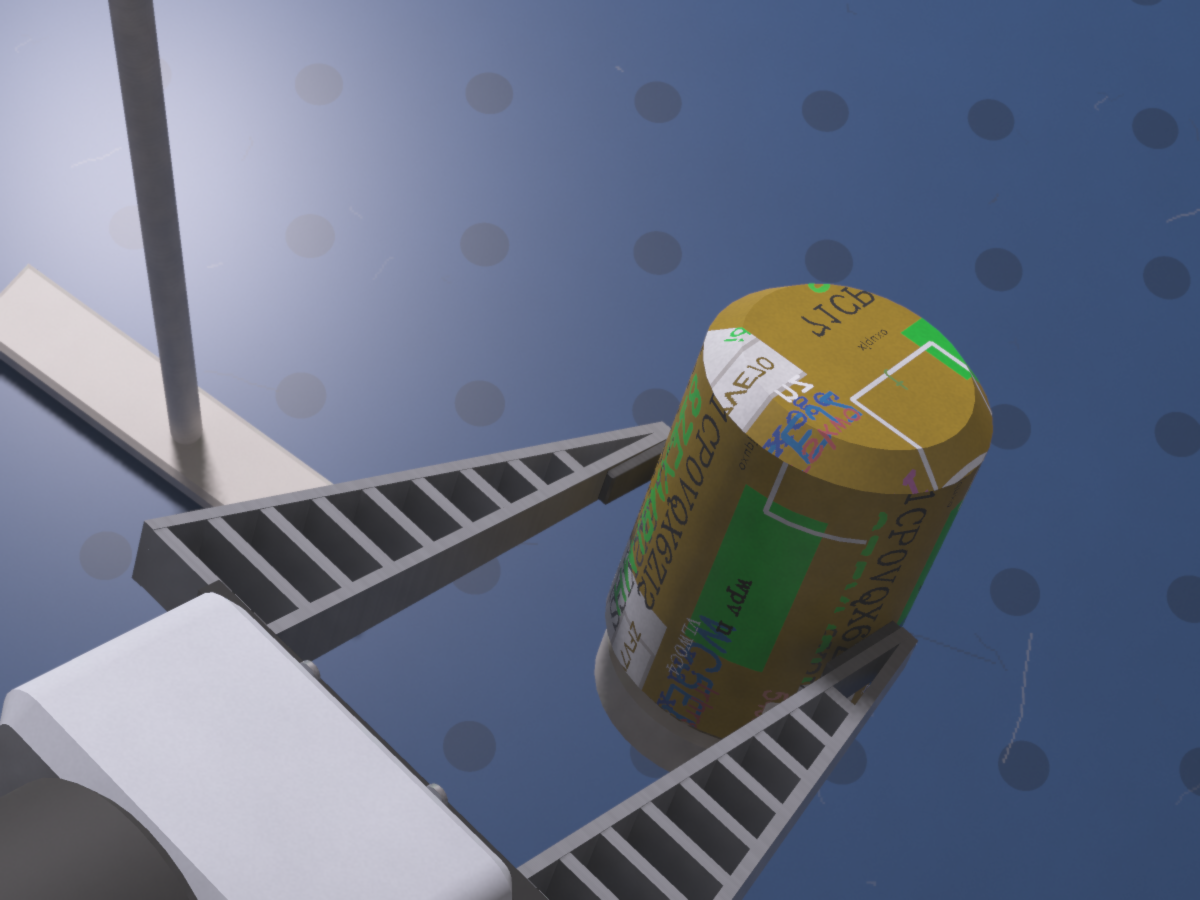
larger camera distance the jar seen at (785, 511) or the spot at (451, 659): the spot at (451, 659)
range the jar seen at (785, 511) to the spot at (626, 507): 383 mm
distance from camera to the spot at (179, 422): 887 mm
